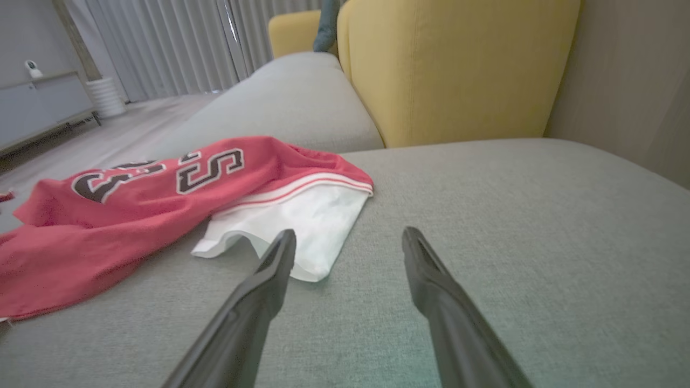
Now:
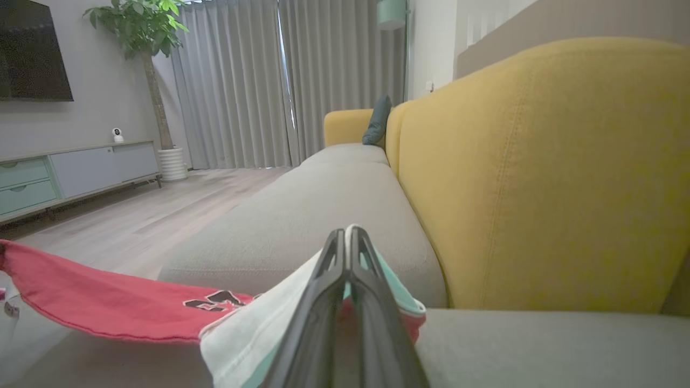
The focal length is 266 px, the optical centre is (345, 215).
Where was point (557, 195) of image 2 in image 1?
[454, 52]
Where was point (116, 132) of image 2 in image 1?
[31, 66]
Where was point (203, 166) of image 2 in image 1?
[141, 97]
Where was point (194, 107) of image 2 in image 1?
[113, 25]
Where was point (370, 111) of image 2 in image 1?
[317, 12]
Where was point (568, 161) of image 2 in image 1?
[460, 21]
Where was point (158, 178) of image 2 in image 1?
[95, 115]
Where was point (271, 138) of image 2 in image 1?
[212, 55]
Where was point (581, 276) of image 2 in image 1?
[476, 120]
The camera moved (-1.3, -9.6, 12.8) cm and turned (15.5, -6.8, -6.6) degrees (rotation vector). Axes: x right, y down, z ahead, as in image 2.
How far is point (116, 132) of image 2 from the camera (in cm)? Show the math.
Same point in image 1: (31, 66)
Lens distortion: too large to triangulate
Depth by eye ≈ 256.4 cm
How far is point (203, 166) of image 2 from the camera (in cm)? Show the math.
Same point in image 1: (141, 97)
Lens distortion: small
Corrected for the turn = (141, 97) rotated by (-15.5, 6.8, 6.6) degrees = (209, 164)
Disparity in x = 209 − 203 = 6 px, too small to triangulate
Depth by eye ≈ 378.0 cm
